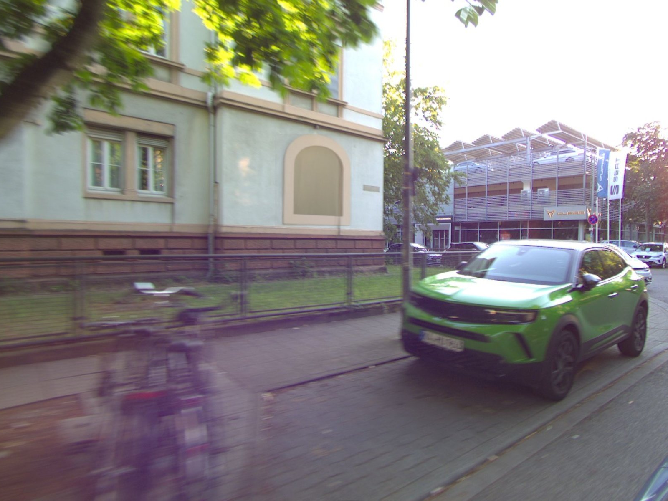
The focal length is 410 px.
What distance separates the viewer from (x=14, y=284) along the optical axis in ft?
28.6

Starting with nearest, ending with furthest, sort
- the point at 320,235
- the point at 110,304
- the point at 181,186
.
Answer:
the point at 110,304 → the point at 181,186 → the point at 320,235

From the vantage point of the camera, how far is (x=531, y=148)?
132 feet

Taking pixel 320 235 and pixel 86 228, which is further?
pixel 320 235

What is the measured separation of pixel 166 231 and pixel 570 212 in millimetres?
30648

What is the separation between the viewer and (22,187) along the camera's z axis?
8.96m

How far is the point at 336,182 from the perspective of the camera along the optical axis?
1386 cm

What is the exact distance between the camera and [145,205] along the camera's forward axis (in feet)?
35.4

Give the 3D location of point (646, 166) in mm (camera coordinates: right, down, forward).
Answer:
(22106, -5706, 28318)

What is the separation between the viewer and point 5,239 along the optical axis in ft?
28.7

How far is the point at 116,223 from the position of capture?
1035cm

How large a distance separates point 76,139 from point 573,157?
33.0 meters

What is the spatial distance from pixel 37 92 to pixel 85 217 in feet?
26.3

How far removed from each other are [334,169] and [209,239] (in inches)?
188

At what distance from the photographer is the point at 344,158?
1389cm

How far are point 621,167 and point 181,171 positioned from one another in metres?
26.8

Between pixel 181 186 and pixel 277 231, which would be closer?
pixel 181 186

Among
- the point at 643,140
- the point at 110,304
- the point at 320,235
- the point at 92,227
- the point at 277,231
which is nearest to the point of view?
the point at 110,304

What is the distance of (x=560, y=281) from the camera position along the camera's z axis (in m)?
4.39

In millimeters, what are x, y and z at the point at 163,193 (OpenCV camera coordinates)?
(-4527, -1443, 11200)

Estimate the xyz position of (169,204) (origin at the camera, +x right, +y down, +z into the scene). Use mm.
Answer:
(-4331, -1175, 11126)

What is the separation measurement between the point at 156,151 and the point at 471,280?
960 centimetres

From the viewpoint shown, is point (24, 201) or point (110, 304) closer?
point (110, 304)
